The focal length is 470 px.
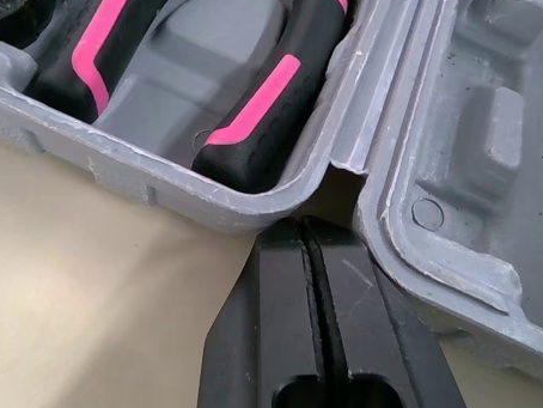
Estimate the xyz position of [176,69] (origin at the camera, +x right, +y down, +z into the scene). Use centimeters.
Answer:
(-2.1, -3.0, 10.3)

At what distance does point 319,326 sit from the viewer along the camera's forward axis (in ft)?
0.218

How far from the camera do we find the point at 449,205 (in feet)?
0.352

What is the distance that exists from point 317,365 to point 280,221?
35 mm

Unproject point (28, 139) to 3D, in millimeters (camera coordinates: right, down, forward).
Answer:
(-46, -12, 87)

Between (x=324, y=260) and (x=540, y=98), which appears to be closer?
(x=324, y=260)

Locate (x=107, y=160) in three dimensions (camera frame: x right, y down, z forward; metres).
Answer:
(-0.029, -0.007, 0.081)

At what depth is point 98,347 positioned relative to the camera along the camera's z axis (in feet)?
0.273

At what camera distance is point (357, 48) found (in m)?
0.100

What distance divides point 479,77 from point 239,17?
6.6 cm

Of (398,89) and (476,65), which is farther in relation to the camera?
(476,65)

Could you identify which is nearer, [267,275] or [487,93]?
[267,275]

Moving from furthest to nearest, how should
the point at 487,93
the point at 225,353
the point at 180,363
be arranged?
the point at 487,93 > the point at 180,363 > the point at 225,353

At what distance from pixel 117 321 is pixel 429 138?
8.1 cm

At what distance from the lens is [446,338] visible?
89 mm

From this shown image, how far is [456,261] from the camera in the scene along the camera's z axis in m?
0.083

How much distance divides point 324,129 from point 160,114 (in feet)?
0.119

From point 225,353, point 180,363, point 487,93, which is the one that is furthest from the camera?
point 487,93

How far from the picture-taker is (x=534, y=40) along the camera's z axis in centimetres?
12.9

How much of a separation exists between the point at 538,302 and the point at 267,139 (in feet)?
0.222

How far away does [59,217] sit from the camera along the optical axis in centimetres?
8.9

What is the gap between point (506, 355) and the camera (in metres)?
0.085
